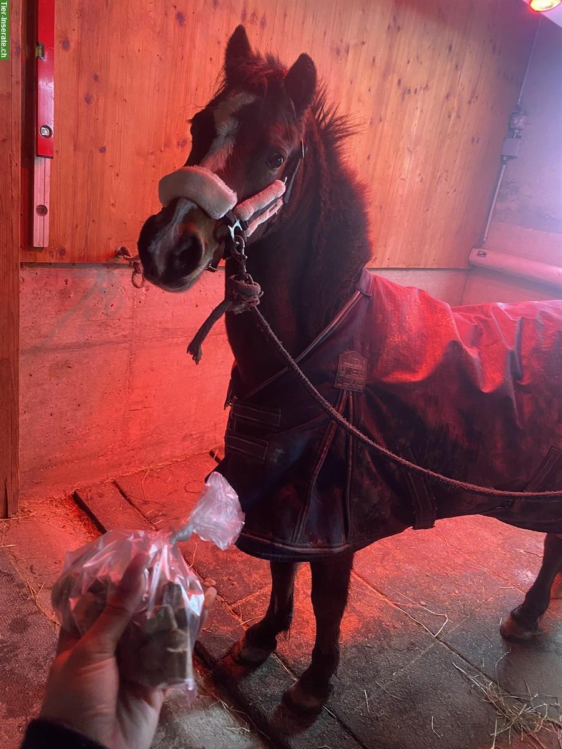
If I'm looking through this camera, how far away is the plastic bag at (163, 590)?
about 21.0 inches
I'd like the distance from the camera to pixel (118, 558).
about 21.6 inches
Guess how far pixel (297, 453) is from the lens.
about 31.1 inches
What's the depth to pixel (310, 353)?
about 31.4 inches
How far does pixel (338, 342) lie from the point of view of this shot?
about 31.5 inches
